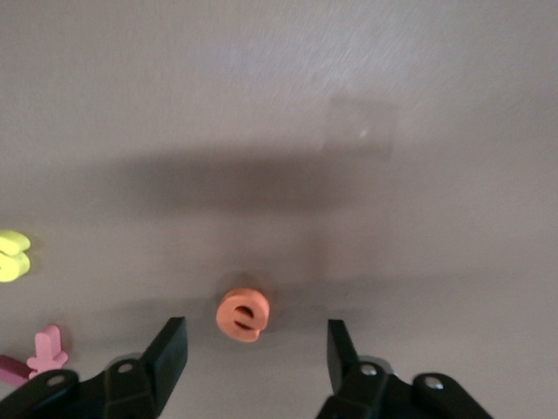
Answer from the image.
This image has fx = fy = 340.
### Depth to the spot at (442, 310), please.
A) 0.26m B) 0.17m
B

### Depth to the spot at (356, 136), please.
A) 0.15m B) 0.31m
A

### Depth to the spot at (193, 40), please.
A) 0.29m B) 0.14m C) 0.07m
B

### Depth to the spot at (56, 171), please.
A) 0.31m B) 0.16m C) 0.63m D) 0.08m
B

### Depth to the spot at (57, 199), please.
A) 1.34m B) 0.16m C) 0.66m D) 0.33m
B

